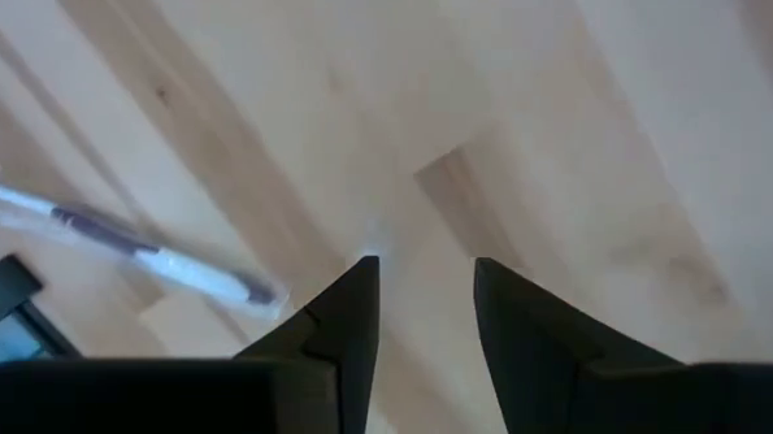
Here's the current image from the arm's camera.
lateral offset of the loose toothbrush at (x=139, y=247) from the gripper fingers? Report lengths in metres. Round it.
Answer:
left 0.14m
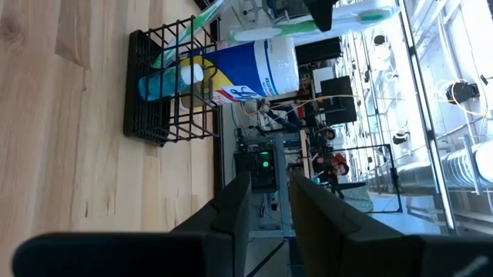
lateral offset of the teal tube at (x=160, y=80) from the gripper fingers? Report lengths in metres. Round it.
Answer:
left 0.12m
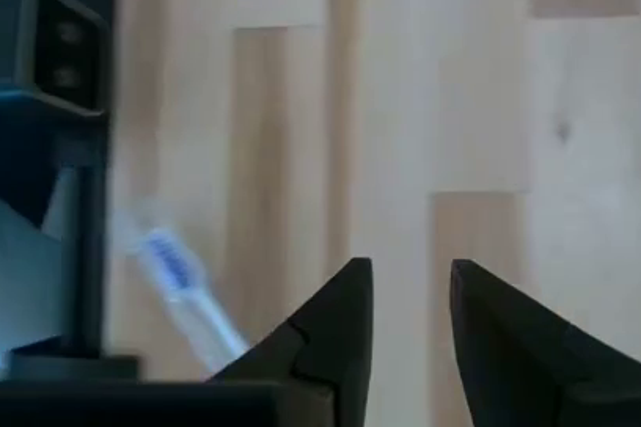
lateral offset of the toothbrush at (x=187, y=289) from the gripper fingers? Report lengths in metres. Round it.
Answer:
left 0.08m
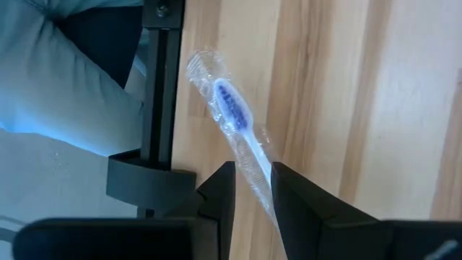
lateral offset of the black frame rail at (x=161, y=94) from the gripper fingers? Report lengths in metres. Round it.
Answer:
left 0.05m
